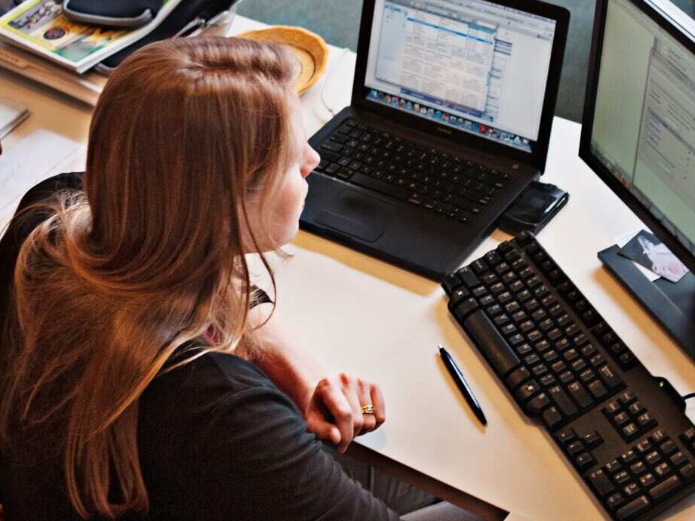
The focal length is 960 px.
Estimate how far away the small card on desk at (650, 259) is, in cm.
136.5
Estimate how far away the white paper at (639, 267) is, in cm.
139.0
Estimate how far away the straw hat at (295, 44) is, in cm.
174.7
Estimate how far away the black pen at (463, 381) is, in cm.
121.9
